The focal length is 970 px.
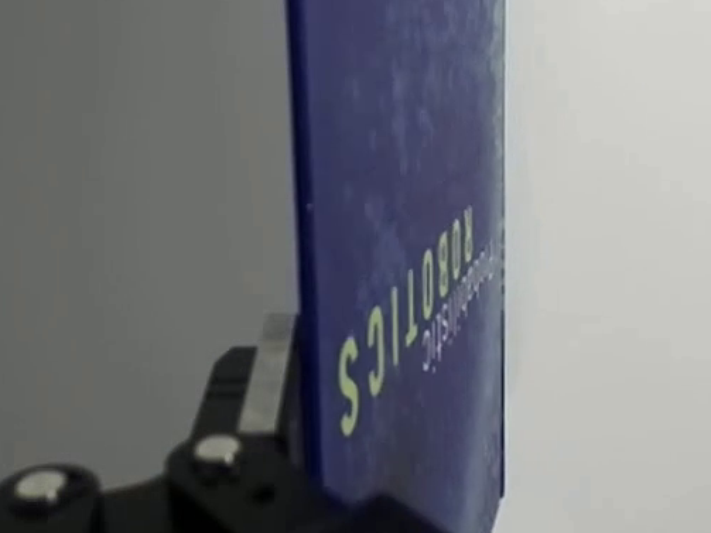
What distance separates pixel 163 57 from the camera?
281 mm

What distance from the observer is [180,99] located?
0.939 feet

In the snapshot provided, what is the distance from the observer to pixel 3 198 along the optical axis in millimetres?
265

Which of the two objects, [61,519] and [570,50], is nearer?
[61,519]

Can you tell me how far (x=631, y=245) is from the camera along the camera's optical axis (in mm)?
418

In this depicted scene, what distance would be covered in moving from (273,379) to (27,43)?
165mm

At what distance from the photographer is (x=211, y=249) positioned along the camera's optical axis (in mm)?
301

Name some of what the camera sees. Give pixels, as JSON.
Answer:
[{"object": "cover", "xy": [399, 96]}]

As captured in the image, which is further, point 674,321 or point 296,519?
point 674,321

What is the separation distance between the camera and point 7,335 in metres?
0.272

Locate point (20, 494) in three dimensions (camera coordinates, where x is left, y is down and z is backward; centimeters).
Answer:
(3.7, 2.5, -10.8)

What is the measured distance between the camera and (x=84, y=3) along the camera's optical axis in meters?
0.267

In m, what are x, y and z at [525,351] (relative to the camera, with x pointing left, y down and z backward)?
(-0.069, 0.034, -0.392)

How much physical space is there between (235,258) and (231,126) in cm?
4.1

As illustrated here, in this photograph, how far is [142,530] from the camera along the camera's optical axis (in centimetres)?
11.4

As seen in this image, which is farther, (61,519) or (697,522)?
(697,522)

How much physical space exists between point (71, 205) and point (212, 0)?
0.073 metres

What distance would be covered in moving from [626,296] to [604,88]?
0.093 meters
